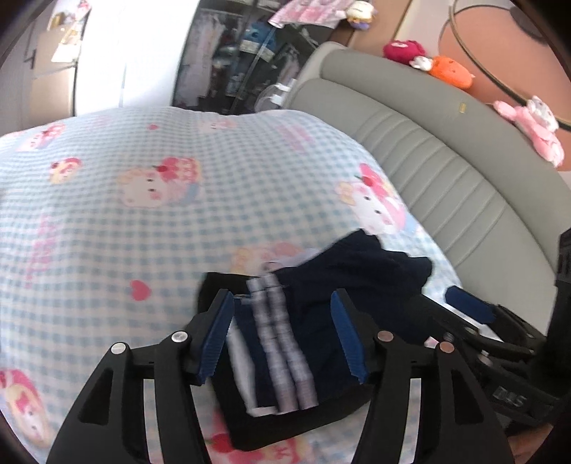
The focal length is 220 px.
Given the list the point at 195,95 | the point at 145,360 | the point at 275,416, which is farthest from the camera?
the point at 195,95

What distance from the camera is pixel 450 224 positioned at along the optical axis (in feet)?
1.430

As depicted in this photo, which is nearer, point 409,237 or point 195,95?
point 409,237

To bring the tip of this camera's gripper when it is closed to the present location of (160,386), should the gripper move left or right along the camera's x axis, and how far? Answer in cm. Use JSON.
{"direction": "left", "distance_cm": 3.8}

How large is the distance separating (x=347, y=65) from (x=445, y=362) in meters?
1.052

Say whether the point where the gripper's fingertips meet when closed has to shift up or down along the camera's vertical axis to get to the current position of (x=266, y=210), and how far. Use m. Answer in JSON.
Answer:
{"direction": "up", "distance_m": 0.089}

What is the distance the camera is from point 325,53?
786 millimetres

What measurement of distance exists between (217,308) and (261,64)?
5.989 ft

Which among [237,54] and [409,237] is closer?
[409,237]

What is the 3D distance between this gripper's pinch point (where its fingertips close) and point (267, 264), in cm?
25.0

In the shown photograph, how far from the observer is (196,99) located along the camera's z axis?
1.333m

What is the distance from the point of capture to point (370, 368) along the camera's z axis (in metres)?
0.063

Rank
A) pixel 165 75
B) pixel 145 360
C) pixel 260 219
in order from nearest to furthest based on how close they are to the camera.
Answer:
pixel 145 360, pixel 260 219, pixel 165 75

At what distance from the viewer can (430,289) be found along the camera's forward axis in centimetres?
37.2

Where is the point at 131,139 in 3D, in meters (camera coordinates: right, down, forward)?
(-0.462, -0.302, 0.518)

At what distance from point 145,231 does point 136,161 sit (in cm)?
25.5

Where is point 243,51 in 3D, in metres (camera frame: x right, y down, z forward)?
(-0.273, -1.353, 1.168)

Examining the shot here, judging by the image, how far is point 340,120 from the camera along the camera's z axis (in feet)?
2.340

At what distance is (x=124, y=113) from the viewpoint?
0.595m

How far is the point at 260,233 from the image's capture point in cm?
41.3

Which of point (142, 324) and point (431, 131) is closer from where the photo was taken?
point (142, 324)

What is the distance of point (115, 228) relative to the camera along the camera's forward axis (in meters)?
0.329

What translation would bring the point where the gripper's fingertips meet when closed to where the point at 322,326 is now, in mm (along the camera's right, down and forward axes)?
(38, 47, 55)

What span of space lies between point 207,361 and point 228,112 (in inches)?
72.16

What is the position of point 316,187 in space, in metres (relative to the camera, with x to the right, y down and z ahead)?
(0.079, -0.109, 0.472)

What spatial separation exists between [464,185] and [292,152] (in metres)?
0.481

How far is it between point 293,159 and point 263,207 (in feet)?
0.572
